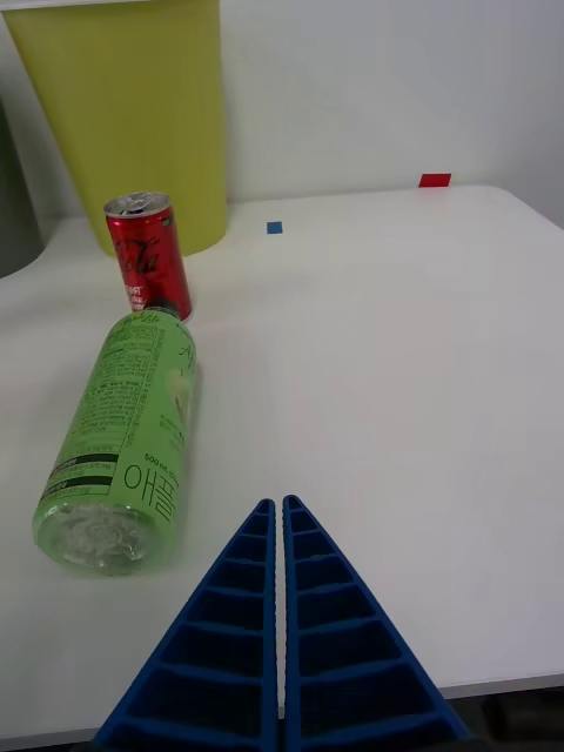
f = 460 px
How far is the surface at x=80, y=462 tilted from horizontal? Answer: 11 degrees
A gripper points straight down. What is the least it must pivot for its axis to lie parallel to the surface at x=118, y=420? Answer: 79 degrees
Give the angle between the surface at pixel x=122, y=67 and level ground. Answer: 79 degrees
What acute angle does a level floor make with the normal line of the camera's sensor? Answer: 40 degrees
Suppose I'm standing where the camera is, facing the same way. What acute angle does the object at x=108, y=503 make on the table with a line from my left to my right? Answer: 89 degrees
